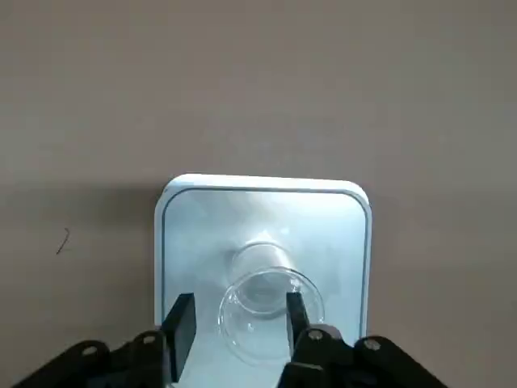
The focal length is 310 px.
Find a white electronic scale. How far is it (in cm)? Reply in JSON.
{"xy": [190, 218], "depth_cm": 20.0}
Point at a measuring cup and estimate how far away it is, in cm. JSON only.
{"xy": [271, 316], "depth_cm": 20.6}
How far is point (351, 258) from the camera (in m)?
0.209
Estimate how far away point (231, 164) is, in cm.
23.3
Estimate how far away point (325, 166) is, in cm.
23.8
